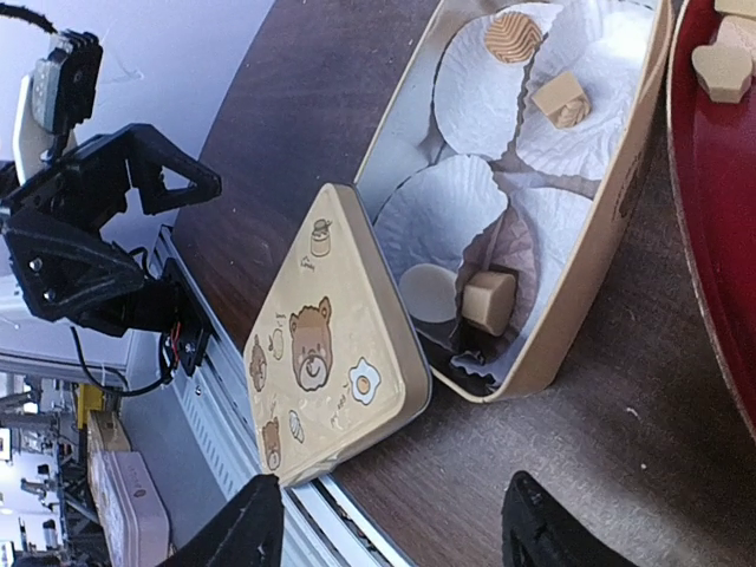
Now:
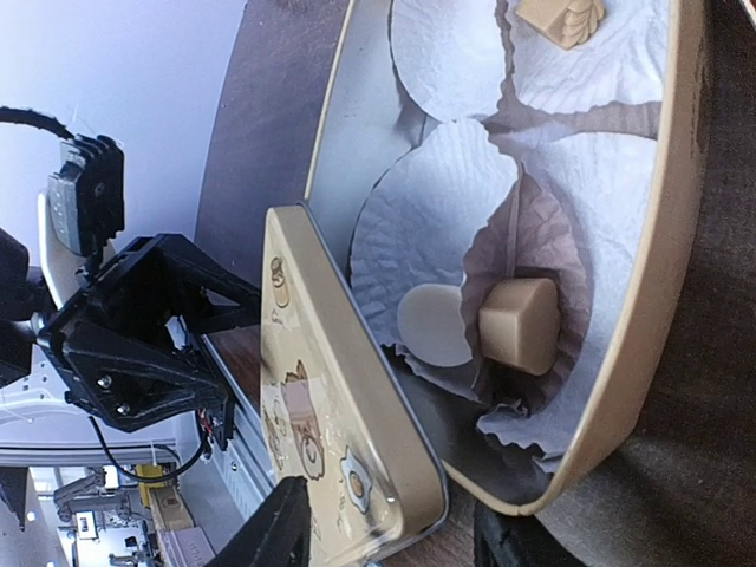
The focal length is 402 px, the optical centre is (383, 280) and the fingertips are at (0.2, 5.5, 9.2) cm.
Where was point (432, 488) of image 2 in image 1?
[423, 384]
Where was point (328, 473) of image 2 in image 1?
[330, 382]
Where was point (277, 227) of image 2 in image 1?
[332, 198]
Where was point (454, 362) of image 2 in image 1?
[439, 318]
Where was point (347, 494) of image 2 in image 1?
[351, 394]
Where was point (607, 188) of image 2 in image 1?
[561, 226]
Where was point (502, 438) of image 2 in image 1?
[468, 370]
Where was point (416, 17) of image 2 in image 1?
[456, 69]
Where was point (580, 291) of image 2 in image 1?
[531, 286]
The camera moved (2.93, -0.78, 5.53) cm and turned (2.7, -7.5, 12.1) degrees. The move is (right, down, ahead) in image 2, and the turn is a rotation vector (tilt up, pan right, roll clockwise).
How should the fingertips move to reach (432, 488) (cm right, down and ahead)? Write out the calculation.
Same point in image 1: (423, 384)
Lens distortion: too large to triangulate
Estimated depth ≈ 7.8 cm
Right of the camera ≈ 1.1 cm
Down from the camera ≈ 4.5 cm
Offset = (right, down, depth) - fingertips = (1.1, 4.5, 7.8) - (0.2, 5.5, 9.2) = (0.9, -1.0, -1.4) cm
Would the fingertips close on that exact spot? maybe
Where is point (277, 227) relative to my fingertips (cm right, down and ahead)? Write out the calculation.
Same point in image 1: (332, 198)
Lens distortion: small
Corrected for the turn = (332, 198) rotated by (-2.7, 7.5, -12.1) degrees = (371, 225)
Shift in x = 371 - 277 = 94 px
Pixels from centre = 371 - 383 = -12 px
Depth = (focal length · move right - pixels from centre · move ahead) / shift = (402 · 2.93 - (-12) · 5.53) / 94 = (1177.86 - (-66.36)) / 94 = 1244.22 / 94 = 13.2 cm
Right of the camera = (x - centre x) · depth / focal length = (277 - 383) · 13.2 / 402 = -3.5 cm
Down from the camera = (y - centre y) · depth / focal length = (227 - 280) · 13.2 / 402 = -1.7 cm
Offset = (right, down, depth) - fingertips = (-3.5, -1.7, 13.2) - (0.2, 5.5, 9.2) = (-3.7, -7.2, 4.0) cm
Would the fingertips close on that exact spot? no
